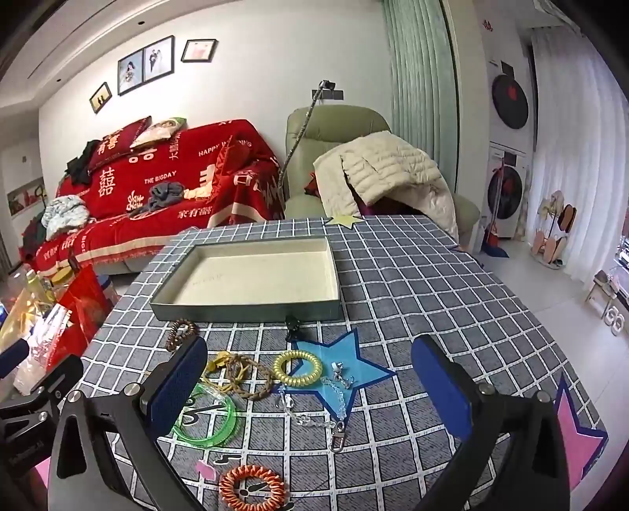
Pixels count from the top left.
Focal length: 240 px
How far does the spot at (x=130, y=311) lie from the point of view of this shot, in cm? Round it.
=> 41 cm.
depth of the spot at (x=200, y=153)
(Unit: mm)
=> 1531 mm.
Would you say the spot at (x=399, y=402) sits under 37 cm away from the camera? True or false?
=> True.
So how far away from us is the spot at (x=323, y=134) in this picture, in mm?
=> 1334 mm.
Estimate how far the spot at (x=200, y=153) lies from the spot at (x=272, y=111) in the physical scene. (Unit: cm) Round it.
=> 66 cm.
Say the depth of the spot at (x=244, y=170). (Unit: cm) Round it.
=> 122 cm.
